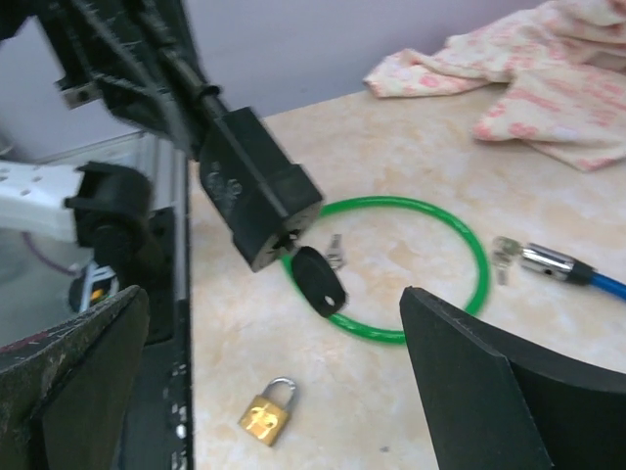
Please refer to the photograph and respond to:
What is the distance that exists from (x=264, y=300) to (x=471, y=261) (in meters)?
0.224

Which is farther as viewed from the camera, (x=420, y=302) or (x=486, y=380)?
(x=420, y=302)

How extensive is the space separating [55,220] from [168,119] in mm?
266

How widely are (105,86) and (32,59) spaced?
0.511 m

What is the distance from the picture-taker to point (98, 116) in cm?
66.7

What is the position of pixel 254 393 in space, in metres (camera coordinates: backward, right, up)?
(-0.399, -0.056, -0.151)

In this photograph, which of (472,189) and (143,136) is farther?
(143,136)

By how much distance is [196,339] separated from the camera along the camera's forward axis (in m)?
0.445

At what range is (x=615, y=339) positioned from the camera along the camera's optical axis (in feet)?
1.256

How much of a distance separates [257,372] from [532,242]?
1.039ft

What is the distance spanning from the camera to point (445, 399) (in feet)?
0.369

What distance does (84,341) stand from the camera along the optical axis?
0.096 m

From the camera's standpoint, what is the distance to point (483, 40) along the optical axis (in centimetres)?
60.8

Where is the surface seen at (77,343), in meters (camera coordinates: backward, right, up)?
(-0.093, -0.054, -0.025)

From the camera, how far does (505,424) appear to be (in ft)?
0.273

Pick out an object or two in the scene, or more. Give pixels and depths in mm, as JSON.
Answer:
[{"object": "black-headed key", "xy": [320, 279], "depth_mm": 160}, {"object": "lock", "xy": [256, 196], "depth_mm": 147}]

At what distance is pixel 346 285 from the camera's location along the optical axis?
0.460 meters
